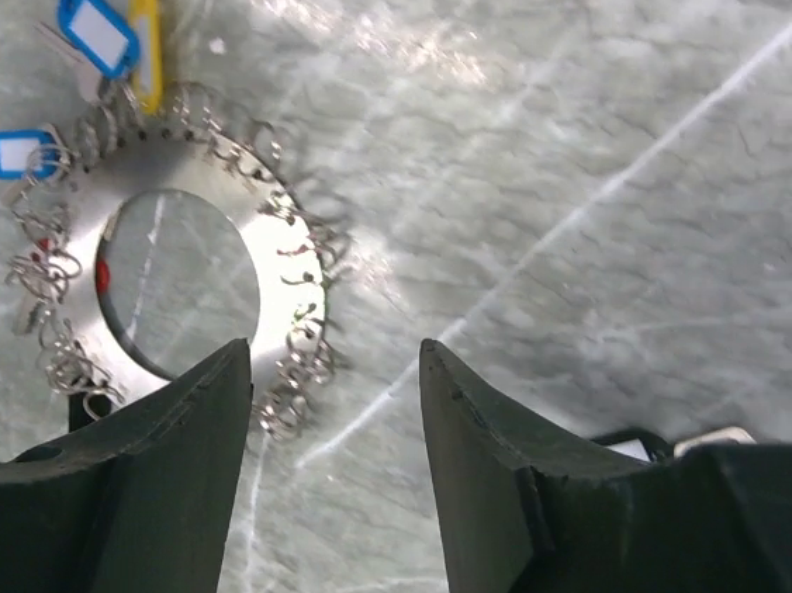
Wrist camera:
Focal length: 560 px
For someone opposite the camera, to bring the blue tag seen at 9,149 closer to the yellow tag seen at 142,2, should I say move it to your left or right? left
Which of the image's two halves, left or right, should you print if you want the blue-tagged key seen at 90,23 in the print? left
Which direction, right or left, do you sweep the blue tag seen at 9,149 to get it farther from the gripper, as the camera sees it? left
